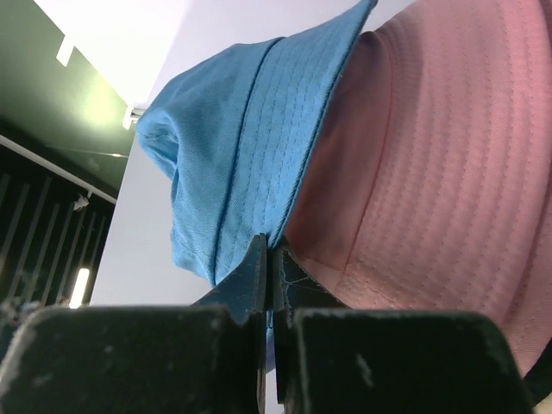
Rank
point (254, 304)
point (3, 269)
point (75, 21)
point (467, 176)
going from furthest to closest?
point (3, 269)
point (75, 21)
point (467, 176)
point (254, 304)

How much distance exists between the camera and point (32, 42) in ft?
3.595

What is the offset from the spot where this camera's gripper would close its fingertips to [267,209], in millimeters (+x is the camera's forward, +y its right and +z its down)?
(-2, -2, -16)

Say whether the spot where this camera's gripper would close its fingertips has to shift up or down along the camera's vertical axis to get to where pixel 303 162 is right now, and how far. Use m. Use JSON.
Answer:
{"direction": "up", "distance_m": 0.035}

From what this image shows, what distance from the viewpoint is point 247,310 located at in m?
0.072

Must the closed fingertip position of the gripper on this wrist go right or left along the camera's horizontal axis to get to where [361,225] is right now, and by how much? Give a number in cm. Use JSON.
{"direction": "right", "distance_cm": 4.1}

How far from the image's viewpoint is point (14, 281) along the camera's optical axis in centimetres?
193.2

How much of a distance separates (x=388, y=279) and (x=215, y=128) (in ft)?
0.359

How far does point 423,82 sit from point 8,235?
2308mm

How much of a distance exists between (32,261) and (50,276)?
8.14 inches

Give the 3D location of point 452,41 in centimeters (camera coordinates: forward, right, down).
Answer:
(15.6, 8.3, -7.8)

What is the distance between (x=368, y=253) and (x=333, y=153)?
4.9 centimetres

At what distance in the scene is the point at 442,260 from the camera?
139 mm

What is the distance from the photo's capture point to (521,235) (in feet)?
0.432

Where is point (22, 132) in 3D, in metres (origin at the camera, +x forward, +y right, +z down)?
(1.742, -1.324, -0.396)

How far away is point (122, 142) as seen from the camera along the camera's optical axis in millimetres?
1705

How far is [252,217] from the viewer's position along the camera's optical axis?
15.3 cm

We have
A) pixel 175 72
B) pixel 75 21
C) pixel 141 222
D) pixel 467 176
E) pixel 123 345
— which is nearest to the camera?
pixel 123 345

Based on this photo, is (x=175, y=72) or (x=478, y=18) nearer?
(x=478, y=18)

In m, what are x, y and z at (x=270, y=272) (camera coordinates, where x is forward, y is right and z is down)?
(0.107, -0.002, 0.021)

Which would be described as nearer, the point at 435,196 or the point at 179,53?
the point at 435,196

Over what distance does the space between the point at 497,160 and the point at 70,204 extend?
2.640 meters

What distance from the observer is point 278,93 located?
0.155m

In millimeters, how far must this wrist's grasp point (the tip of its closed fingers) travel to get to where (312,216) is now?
25

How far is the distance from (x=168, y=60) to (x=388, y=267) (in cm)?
71.6

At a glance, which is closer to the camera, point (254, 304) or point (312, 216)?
point (254, 304)

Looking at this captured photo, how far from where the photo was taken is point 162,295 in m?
0.823
